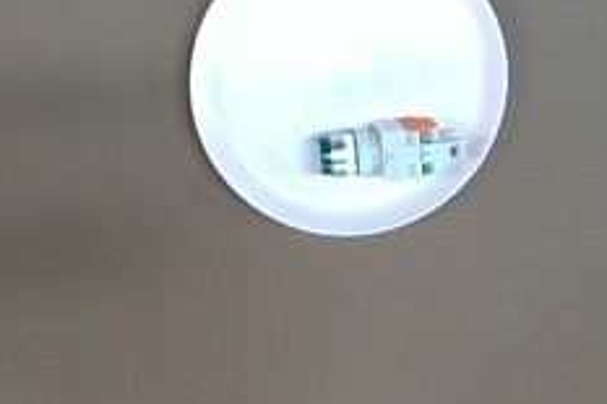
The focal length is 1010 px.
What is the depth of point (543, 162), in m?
0.61
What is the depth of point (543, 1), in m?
0.59
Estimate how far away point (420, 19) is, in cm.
59.5
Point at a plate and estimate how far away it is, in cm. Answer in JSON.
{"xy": [347, 24], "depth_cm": 59.8}
